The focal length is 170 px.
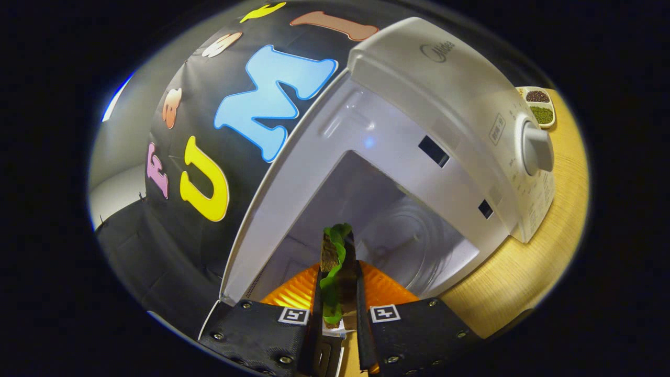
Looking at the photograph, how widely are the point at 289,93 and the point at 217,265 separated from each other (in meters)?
0.906

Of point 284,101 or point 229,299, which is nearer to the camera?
point 229,299

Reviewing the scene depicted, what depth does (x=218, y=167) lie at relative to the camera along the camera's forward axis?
1.465 feet

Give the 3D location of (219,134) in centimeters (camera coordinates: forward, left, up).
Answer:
(40.7, 37.5, 21.6)

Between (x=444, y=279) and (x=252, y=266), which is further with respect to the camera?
(x=444, y=279)

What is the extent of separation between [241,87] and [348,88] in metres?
0.500

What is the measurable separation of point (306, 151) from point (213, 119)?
55.7 cm

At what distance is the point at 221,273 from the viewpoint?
658 mm

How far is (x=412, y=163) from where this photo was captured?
0.278ft

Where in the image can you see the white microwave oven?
(418,104)

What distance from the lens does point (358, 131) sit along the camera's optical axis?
0.079 m

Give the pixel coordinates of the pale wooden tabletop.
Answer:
[524, 272]

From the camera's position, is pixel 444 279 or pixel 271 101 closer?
pixel 444 279

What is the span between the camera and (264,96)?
34.9 centimetres

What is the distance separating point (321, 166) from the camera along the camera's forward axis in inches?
3.43

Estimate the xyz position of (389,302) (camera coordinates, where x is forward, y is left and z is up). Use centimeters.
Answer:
(7.7, -2.9, -7.1)

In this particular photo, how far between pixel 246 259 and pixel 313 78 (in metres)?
0.440

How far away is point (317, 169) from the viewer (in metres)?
0.088

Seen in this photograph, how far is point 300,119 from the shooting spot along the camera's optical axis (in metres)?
0.373

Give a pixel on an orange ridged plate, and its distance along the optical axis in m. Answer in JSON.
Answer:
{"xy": [388, 288], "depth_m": 0.093}
